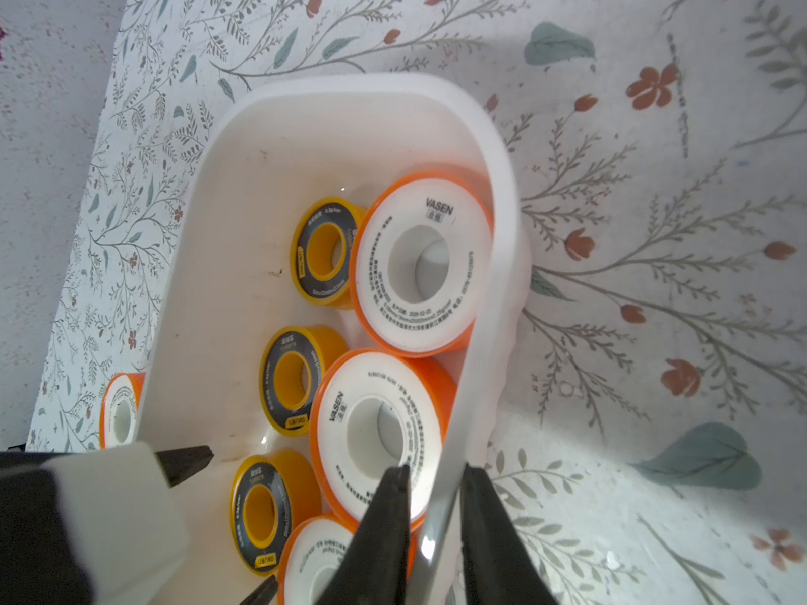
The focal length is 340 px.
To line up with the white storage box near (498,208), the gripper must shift right.
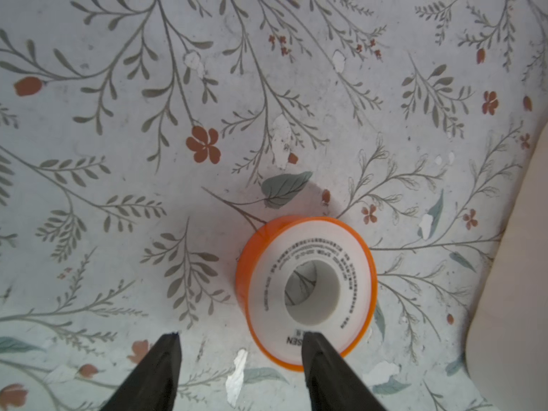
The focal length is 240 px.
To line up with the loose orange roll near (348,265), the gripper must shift right.
